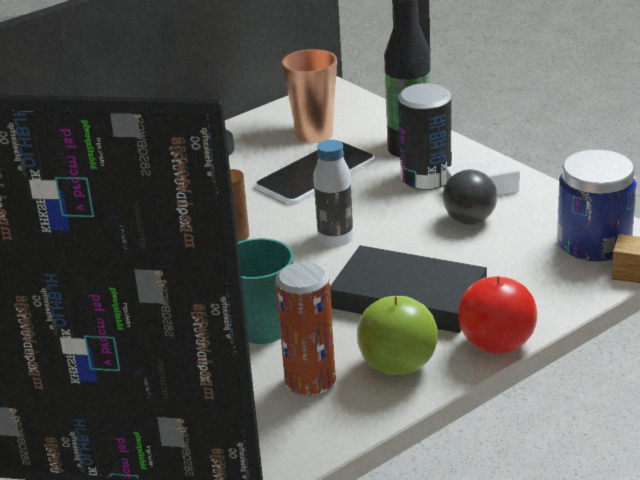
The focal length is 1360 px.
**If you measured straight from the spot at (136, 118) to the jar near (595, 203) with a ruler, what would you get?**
0.72 m

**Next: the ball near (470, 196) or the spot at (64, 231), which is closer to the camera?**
The spot at (64, 231)

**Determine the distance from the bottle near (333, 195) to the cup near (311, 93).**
0.26 m

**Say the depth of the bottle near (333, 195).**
1.59 m

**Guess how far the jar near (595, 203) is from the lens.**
1.52 m

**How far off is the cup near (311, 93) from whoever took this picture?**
1.81 m

